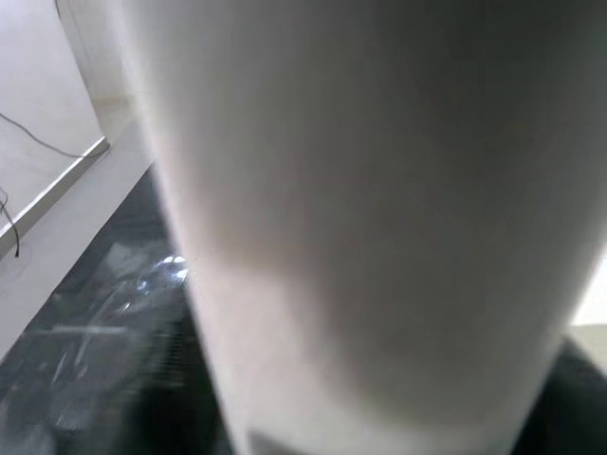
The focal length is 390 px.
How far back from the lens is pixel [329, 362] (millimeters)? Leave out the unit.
72
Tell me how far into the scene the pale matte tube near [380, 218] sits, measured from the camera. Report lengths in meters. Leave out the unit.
0.054
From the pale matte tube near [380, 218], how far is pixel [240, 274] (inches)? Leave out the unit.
1.1
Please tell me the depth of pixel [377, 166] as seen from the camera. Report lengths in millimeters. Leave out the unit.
50
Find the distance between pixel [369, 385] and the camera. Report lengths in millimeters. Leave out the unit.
74
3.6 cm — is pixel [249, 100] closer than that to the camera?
No
